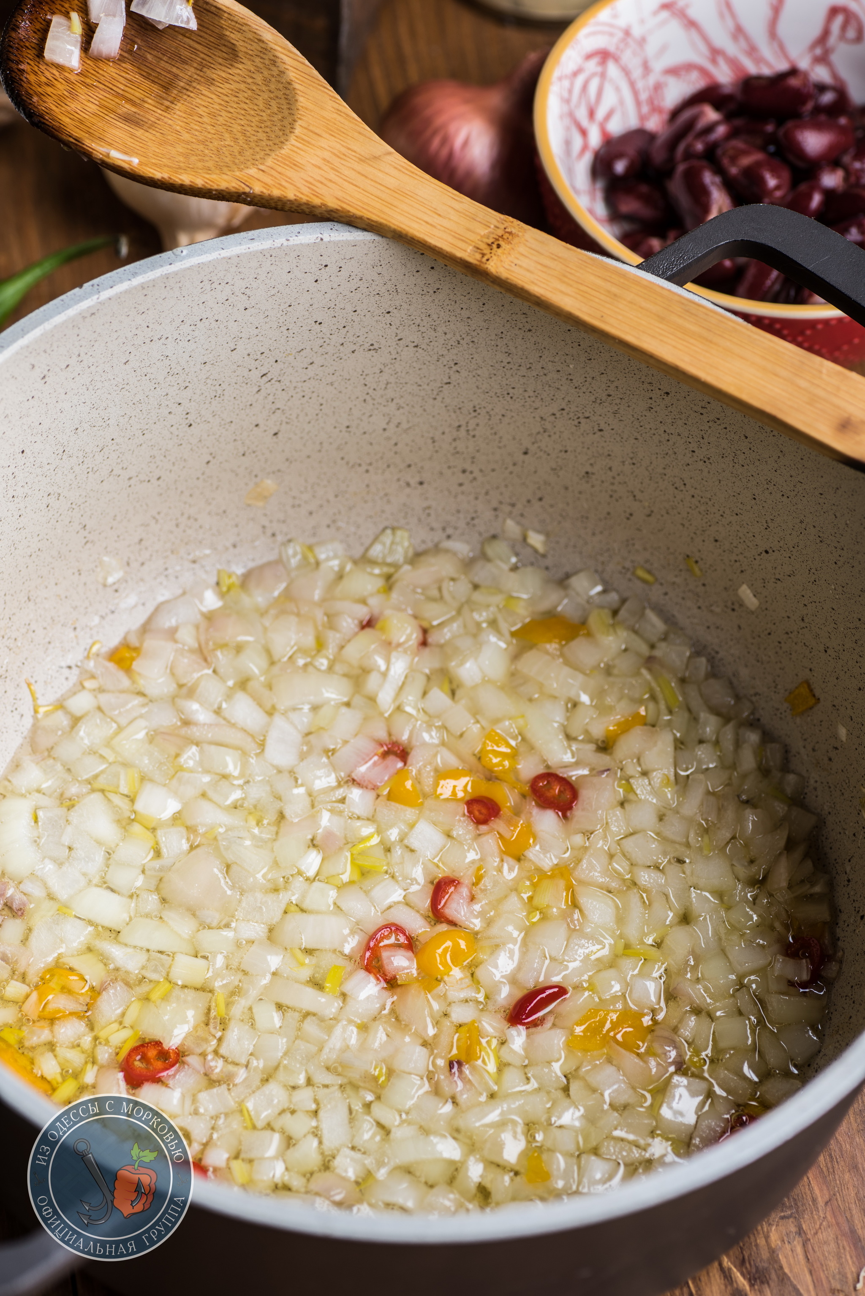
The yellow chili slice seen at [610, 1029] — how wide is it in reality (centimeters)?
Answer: 1.1 cm, roughly.
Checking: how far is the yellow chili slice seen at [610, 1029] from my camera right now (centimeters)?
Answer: 46.2 cm from the camera.
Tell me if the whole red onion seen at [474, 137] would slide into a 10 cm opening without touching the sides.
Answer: yep
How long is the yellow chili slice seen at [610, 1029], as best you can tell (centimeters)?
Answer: Roughly 2.2 cm at its longest.
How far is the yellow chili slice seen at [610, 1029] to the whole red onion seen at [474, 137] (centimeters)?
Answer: I'd say 32.7 cm.
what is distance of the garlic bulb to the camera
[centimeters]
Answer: Approximately 56.4 cm.
